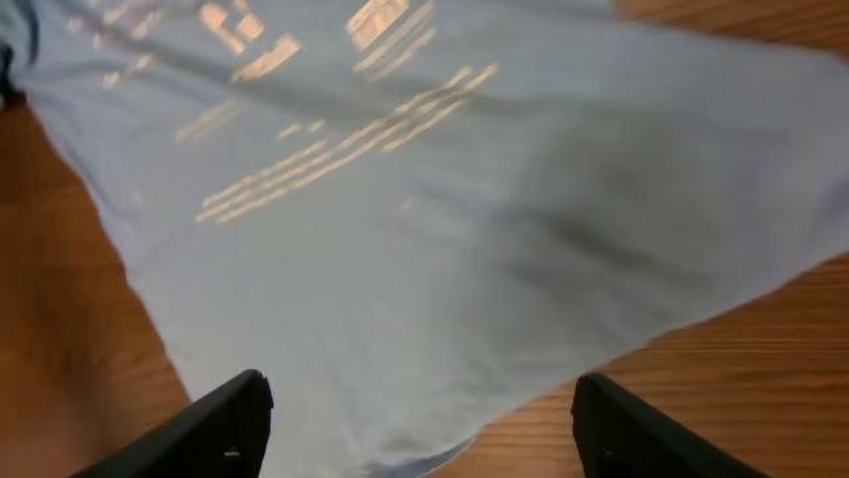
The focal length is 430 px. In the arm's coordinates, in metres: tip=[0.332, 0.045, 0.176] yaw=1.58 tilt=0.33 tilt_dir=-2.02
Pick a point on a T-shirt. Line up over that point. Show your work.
T-shirt: pixel (434, 193)
Going straight down, the gripper lands at: (511, 212)
Error right in the image ≈ -0.049 m
Error up in the image ≈ 0.009 m
Image right, in the arm's axes = (cos(yaw), sin(yaw)) = (cos(1.58), sin(1.58)) = (-0.009, 1.000)
Image up, in the arm's axes = (-sin(yaw), cos(yaw)) = (-1.000, -0.009)
Move = error right × image right + error up × image up = -0.049 × (-0.009, 1.000) + 0.009 × (-1.000, -0.009) = (-0.009, -0.049) m
Target = tip + move = (0.332, 0.045) + (-0.009, -0.049) = (0.323, -0.004) m
Length of the move = √((-0.009)² + (-0.049)²) = 0.050 m
Lined up already (within 0.02 m)? 0.050 ≥ 0.02, so no
